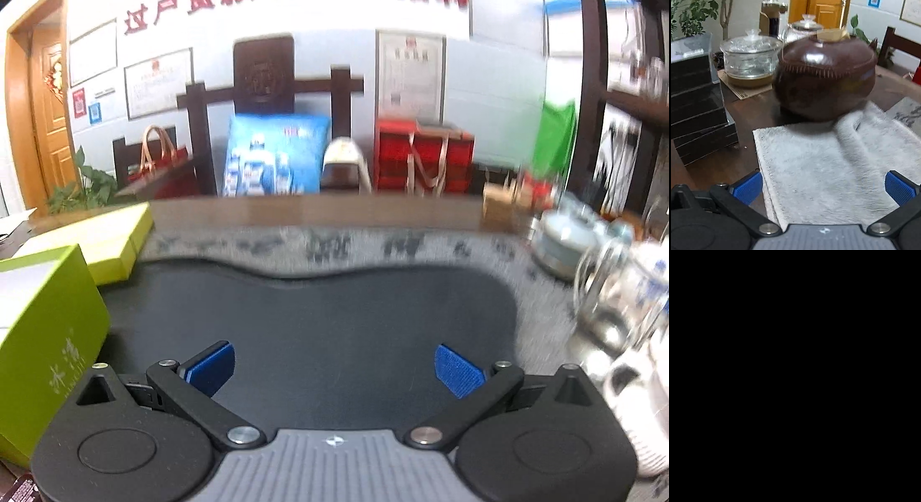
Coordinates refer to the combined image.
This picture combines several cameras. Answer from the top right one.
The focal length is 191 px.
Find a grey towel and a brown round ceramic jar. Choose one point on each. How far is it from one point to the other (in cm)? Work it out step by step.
Grey towel: pixel (834, 161), depth ≈ 27.5 cm
Brown round ceramic jar: pixel (825, 77), depth ≈ 26.6 cm
Difference across the image ≈ 12.2 cm
Depth difference = 27.5 − 26.6 = 0.9 cm
Straight-line distance = √(difference across the image² + depth difference²) = √(12.2² + 0.9²) = 12.2 cm
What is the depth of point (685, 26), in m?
1.08
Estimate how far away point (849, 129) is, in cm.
30.3
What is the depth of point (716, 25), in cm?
132.9
